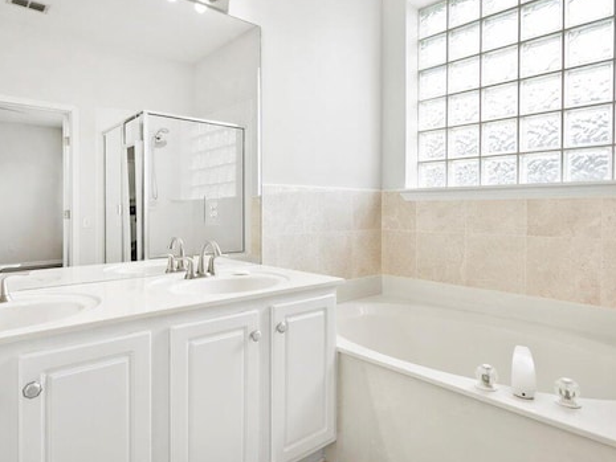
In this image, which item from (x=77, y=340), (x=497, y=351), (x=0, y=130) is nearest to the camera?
(x=77, y=340)

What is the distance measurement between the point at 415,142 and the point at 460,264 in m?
0.89

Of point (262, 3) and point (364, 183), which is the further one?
point (364, 183)

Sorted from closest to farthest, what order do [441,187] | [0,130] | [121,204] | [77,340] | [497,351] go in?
[77,340] → [0,130] → [121,204] → [497,351] → [441,187]

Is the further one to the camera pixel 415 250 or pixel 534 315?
pixel 415 250

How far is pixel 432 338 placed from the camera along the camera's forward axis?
92.6 inches

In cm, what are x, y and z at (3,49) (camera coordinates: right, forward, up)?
(-104, 130, 62)

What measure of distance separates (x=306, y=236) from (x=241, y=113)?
0.79 m

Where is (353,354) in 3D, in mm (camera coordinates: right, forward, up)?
(183, 1676, -516)

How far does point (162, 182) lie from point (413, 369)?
1.29 m

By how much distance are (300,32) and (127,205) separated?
1.46 m

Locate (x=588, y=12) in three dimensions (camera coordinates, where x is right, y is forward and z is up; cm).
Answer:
(139, 217, 109)

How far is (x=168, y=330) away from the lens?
1158mm

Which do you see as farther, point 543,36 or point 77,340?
point 543,36

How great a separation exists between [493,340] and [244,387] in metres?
1.43

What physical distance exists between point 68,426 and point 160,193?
3.32ft

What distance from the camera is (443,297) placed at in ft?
8.38

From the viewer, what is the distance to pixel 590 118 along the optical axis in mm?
2158

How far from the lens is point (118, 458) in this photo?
1.04 m

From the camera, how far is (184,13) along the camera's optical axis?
72.2 inches

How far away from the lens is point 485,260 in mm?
2388

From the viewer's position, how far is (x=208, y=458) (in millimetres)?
1248

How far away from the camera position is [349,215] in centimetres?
262
